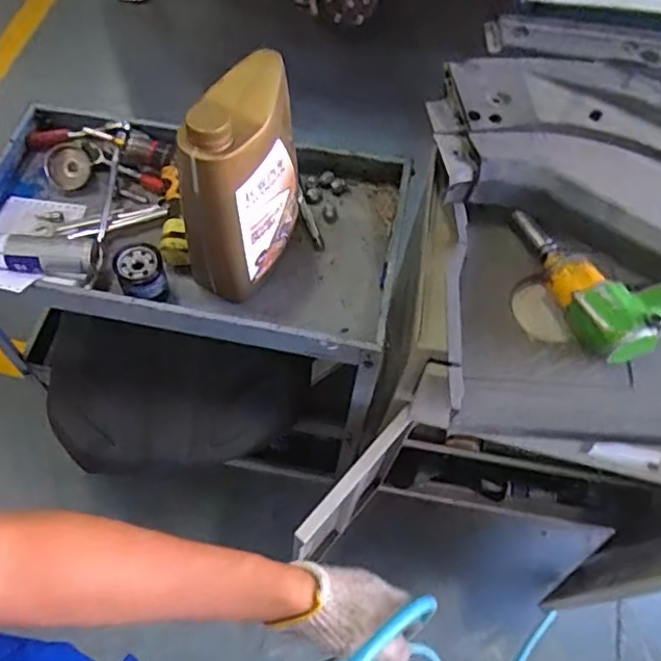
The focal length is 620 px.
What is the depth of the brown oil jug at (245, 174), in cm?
85.6
